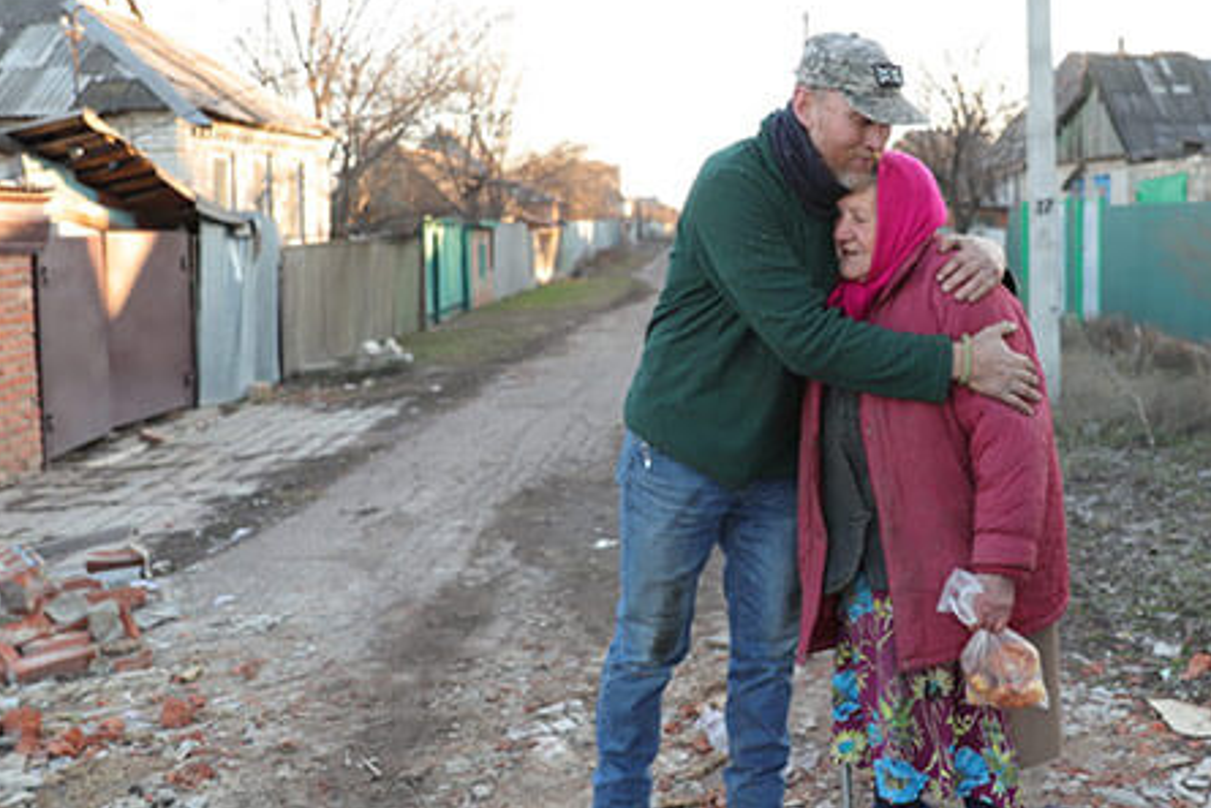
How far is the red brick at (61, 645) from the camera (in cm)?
485.2
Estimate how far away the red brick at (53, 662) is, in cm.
471.1
